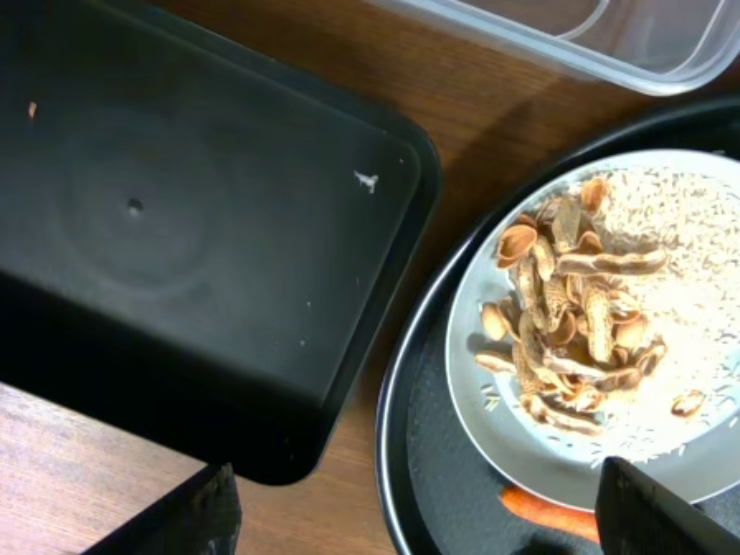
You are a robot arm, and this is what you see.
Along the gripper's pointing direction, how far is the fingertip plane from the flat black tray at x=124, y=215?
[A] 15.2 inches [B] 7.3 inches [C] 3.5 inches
[B] 7.3 inches
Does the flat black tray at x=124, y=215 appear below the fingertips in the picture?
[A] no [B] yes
[A] no
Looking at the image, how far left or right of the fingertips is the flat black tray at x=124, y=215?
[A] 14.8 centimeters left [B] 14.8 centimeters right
[A] 14.8 centimeters left
